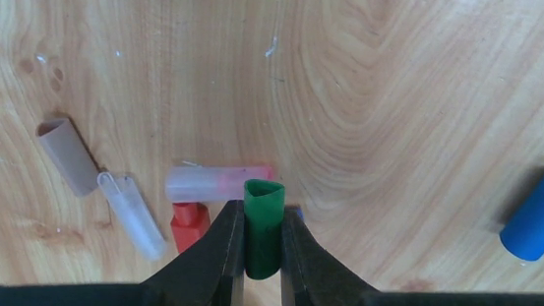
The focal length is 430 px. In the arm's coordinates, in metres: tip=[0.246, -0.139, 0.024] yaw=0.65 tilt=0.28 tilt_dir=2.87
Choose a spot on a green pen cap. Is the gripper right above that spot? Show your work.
Green pen cap: pixel (264, 217)
Spot straight below the gripper: (263, 214)
Offset right in the image ≈ 0.004 m
Offset up in the image ≈ 0.016 m
Image right, in the arm's axes = (cos(yaw), sin(yaw)) = (cos(0.65), sin(0.65)) = (0.796, 0.605)
Image up, in the arm's axes = (-sin(yaw), cos(yaw)) = (-0.605, 0.796)
Move = offset right × image right + offset up × image up = 0.004 × (0.796, 0.605) + 0.016 × (-0.605, 0.796) = (-0.006, 0.015) m
Goal = tip + move = (0.246, -0.139) + (-0.006, 0.015) = (0.240, -0.124) m
Length of the move = √((-0.006)² + 0.015²) = 0.016 m
Lined up (within 0.02 m)? 0.016 < 0.02, so yes
